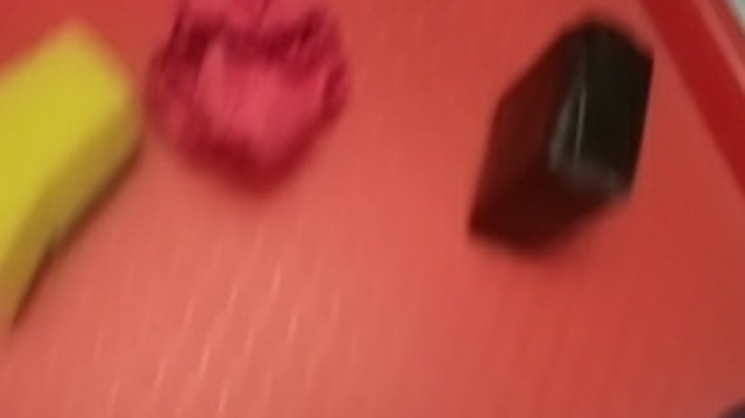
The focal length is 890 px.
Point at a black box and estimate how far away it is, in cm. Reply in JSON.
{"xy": [566, 127], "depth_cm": 19.6}
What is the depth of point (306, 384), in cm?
22.1
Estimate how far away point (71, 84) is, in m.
0.205
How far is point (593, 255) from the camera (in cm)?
24.4
